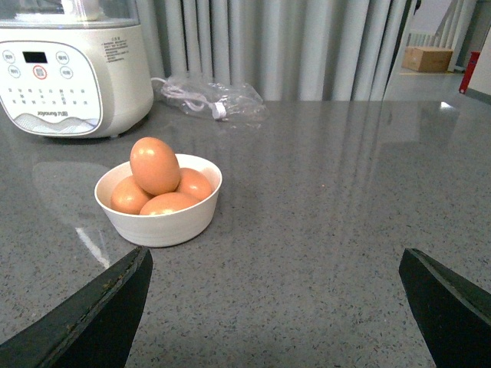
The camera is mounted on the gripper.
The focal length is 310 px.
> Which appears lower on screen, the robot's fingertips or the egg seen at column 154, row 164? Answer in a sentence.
In the image, the robot's fingertips appear lower than the egg seen at column 154, row 164.
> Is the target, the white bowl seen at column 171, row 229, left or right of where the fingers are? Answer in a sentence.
Horizontally, the white bowl seen at column 171, row 229 is offset from the gripper to the left.
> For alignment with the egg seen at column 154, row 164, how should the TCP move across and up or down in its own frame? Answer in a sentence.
The in-plane displacement from the gripper axis to the egg seen at column 154, row 164 amounts to 89 mm to the left and 47 mm down.
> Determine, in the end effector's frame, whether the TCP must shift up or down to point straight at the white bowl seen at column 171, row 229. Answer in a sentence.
In the gripper's frame, the vertical direction toward the white bowl seen at column 171, row 229 is down.
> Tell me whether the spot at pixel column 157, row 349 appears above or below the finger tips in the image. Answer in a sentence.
The spot at pixel column 157, row 349 appears below the finger tips in the image.
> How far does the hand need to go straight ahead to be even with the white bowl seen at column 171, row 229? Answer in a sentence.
The white bowl seen at column 171, row 229 lies ahead of the gripper tips, along the gripper axis, by 130 mm.
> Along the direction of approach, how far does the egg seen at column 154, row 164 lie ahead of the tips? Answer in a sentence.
Along the tool axis, the egg seen at column 154, row 164 sits beyond the tool tip by 167 mm.
